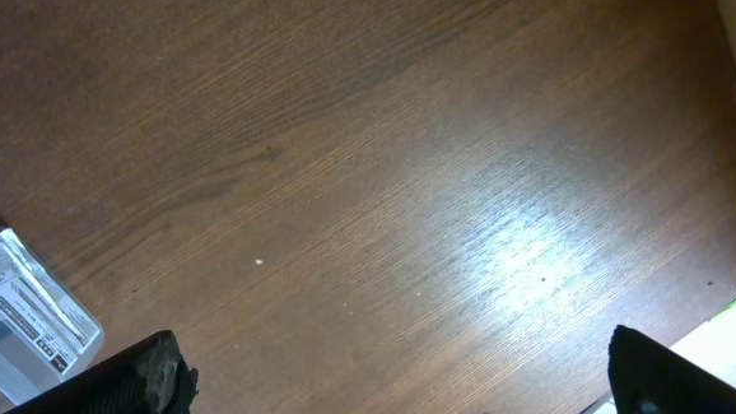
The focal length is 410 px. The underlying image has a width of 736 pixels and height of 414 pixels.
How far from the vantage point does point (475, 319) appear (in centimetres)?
36.4

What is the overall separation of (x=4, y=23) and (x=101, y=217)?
131 mm

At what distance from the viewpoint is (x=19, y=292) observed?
0.831ft

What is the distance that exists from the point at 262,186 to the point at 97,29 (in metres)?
0.145

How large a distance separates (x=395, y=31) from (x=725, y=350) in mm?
471

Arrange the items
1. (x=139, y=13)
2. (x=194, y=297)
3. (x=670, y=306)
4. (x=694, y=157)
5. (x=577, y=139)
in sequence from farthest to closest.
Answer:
(x=670, y=306)
(x=694, y=157)
(x=577, y=139)
(x=194, y=297)
(x=139, y=13)

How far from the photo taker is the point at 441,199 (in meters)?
0.335

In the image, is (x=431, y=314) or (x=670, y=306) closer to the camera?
(x=431, y=314)

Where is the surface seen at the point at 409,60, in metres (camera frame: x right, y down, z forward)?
(0.031, -0.109, 0.307)

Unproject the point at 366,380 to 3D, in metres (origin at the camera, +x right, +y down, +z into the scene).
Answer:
(-0.001, 0.150, 0.359)

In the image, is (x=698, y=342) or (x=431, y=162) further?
(x=698, y=342)

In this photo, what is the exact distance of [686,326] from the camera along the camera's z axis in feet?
1.340

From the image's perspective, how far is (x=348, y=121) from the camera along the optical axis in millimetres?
309

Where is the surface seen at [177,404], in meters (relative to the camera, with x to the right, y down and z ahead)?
(-0.040, 0.042, 0.089)

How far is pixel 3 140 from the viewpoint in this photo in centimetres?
27.3

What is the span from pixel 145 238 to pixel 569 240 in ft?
1.137

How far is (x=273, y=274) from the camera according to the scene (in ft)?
1.065

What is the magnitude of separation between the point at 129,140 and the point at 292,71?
121 mm

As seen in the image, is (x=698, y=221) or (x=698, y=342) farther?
(x=698, y=342)

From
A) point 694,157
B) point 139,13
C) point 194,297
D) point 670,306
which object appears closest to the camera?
point 139,13

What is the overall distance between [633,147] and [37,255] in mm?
476

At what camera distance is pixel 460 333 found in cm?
36.4

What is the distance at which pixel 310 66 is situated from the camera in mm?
296
